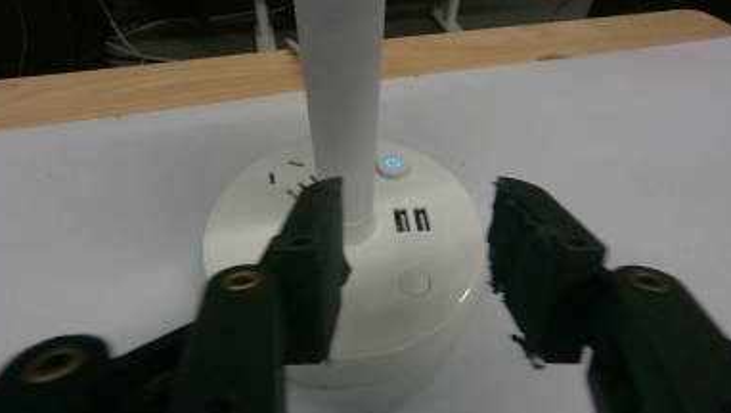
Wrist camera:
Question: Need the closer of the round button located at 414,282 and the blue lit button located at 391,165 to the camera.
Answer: the round button

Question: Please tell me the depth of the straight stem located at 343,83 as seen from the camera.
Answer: 114 mm

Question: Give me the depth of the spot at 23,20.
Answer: 1196 mm

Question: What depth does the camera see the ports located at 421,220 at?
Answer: 175 mm

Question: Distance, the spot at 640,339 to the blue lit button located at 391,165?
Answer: 143 mm

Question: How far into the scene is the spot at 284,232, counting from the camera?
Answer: 82 mm

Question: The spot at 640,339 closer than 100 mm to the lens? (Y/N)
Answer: Y

